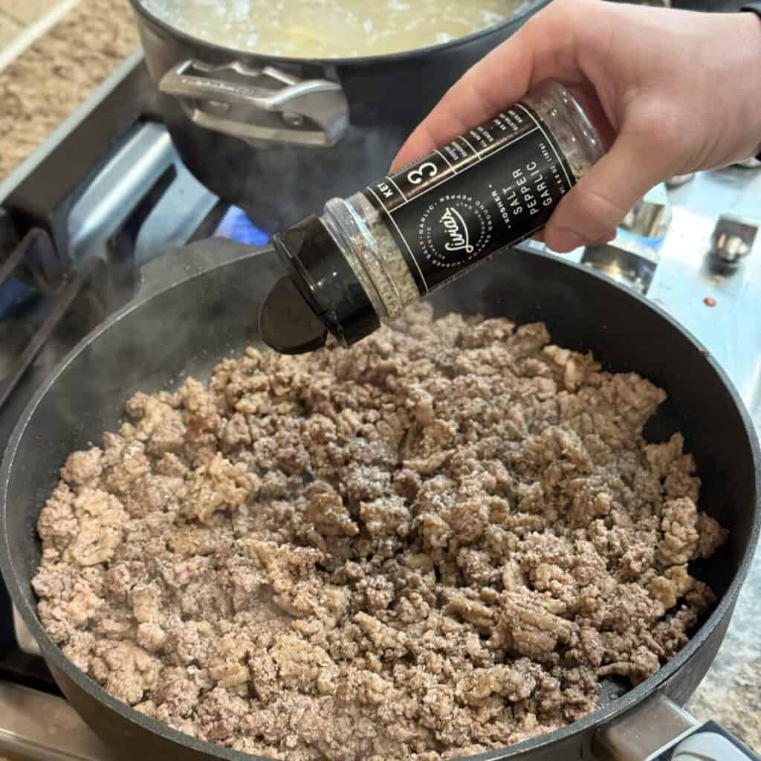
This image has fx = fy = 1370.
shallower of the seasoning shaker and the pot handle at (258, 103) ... The seasoning shaker
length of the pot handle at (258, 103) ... 10.4 centimeters
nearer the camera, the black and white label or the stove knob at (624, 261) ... The black and white label
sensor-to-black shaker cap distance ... 56.6 centimeters
